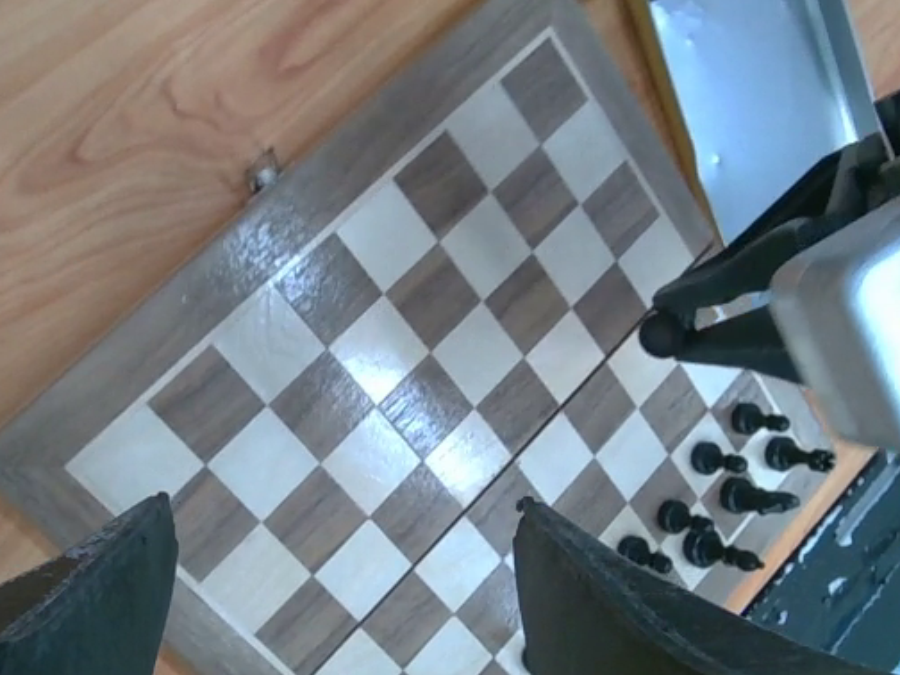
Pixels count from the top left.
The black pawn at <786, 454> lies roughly 30.5 cm from the fingertips.
